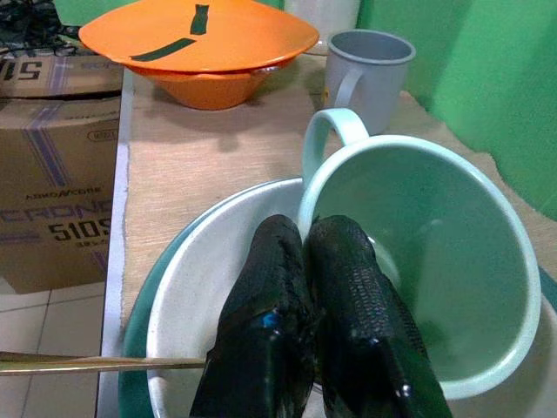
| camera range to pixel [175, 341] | 13 centimeters |
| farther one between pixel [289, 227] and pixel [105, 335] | pixel [105, 335] |
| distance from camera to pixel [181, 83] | 29 centimeters |
